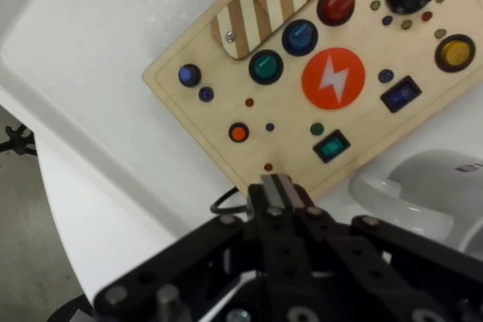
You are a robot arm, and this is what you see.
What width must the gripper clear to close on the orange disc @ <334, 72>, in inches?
Roughly 1.5 in
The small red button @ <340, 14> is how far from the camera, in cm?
Roughly 19.7 cm
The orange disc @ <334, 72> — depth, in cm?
Roughly 20.6 cm
